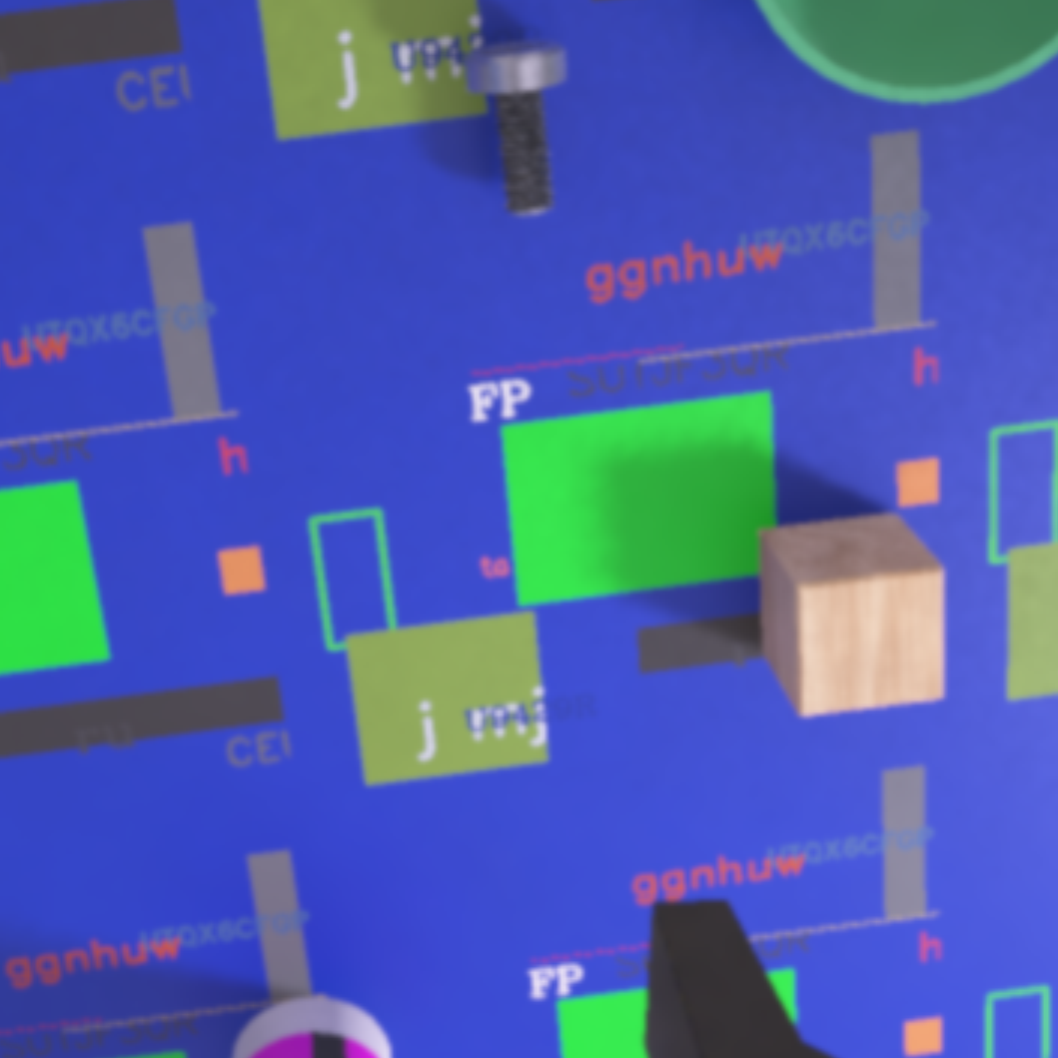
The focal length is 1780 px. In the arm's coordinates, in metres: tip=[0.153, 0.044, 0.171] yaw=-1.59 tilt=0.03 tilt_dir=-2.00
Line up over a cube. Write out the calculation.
Cube: at (852, 612)
Spot straight below the gripper: (251, 292)
Offset right in the picture ~ 0.144 m
Offset up in the picture ~ -0.072 m
Picture right, in the arm's axes = (cos(yaw), sin(yaw)) = (cos(-1.59), sin(-1.59)) = (-0.019, -1.000)
Picture up, in the arm's axes = (-sin(yaw), cos(yaw)) = (1.000, -0.019)
Move = offset right * picture right + offset up * picture up = 0.144 * (-0.019, -1.000) + (-0.072) * (1.000, -0.019) = (-0.075, -0.143) m
Goal = tip + move = (0.153, 0.044) + (-0.075, -0.143) = (0.078, -0.099) m
Distance to move = sqrt((-0.075)**2 + (-0.143)**2) = 0.161 m
Lined up to begin with (within 0.02 m)? 0.161 >= 0.02, so no
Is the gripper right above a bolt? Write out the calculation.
Bolt: at (520, 115)
Spot straight below the gripper: (251, 292)
Offset right in the picture ~ 0.062 m
Offset up in the picture ~ 0.045 m
Picture right, in the arm's axes = (cos(yaw), sin(yaw)) = (cos(-1.59), sin(-1.59)) = (-0.019, -1.000)
Picture up, in the arm's axes = (-sin(yaw), cos(yaw)) = (1.000, -0.019)
Move = offset right * picture right + offset up * picture up = 0.062 * (-0.019, -1.000) + 0.045 * (1.000, -0.019) = (0.044, -0.063) m
Goal = tip + move = (0.153, 0.044) + (0.044, -0.063) = (0.197, -0.019) m
Distance to move = sqrt(0.044**2 + (-0.063)**2) = 0.077 m
Lined up (within 0.02 m)? 0.077 >= 0.02, so no
